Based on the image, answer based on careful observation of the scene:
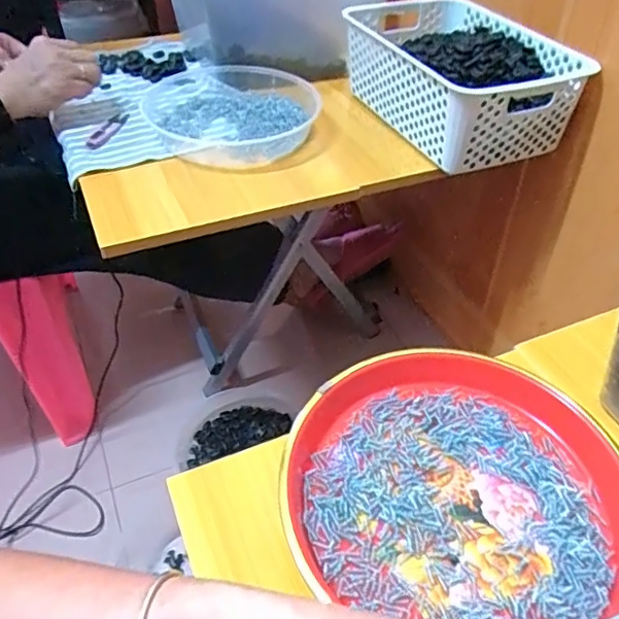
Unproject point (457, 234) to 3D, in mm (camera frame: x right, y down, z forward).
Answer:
(299, -152, 1152)

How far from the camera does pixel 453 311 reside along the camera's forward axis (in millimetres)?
1223

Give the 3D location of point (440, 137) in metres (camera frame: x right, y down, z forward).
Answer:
(0.170, -0.224, 0.743)

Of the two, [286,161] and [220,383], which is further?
[220,383]

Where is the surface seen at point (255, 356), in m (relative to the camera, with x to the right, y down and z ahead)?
(-0.106, 0.094, 1.145)

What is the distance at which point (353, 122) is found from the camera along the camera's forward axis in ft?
3.081

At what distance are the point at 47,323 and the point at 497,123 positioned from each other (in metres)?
0.727

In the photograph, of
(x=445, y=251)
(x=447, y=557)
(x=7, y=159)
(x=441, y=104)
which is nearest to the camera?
(x=447, y=557)

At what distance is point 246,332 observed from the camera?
1.000m

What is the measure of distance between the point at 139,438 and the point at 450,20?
0.915 m

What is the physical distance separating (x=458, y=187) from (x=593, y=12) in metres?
0.367

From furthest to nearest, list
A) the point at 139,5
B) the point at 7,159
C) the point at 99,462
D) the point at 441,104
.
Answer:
the point at 139,5, the point at 99,462, the point at 7,159, the point at 441,104

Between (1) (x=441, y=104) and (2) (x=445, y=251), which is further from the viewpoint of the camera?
(2) (x=445, y=251)

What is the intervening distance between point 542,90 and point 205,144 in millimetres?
440

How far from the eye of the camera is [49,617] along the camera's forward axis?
25.8 centimetres

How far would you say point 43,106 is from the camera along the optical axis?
2.572 ft

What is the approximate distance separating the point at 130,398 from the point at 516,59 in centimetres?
85.9

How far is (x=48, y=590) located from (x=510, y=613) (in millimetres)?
245

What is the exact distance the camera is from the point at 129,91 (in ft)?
2.911

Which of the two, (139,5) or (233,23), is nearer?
(233,23)

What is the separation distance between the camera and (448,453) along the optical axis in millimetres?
404

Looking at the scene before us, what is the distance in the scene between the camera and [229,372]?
1076mm

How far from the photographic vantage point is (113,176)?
0.713 metres
